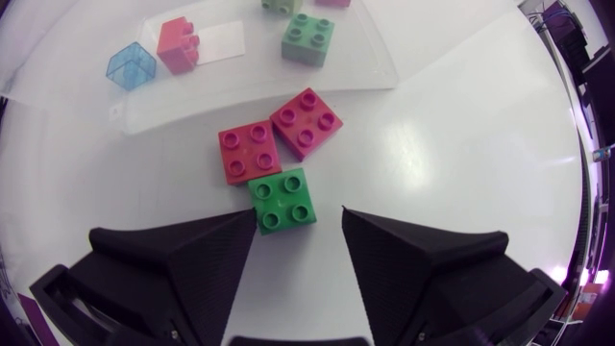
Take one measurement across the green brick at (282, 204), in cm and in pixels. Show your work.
True size: about 2.9 cm
Edges: (275, 175), (288, 228)
Size in pixels = sqrt((288 - 275)^2 + (228 - 175)^2) = 55 px
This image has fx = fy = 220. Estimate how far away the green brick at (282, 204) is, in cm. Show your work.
Distance from the camera = focal length * true size / size in pixels = 220 * 2.9 / 55 = 11.6 cm
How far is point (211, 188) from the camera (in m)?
0.133
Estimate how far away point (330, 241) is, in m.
0.131
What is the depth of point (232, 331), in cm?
11.4
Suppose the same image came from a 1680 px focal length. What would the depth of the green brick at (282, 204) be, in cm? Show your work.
Distance from the camera = focal length * true size / size in pixels = 1680 * 2.9 / 55 = 88.6 cm
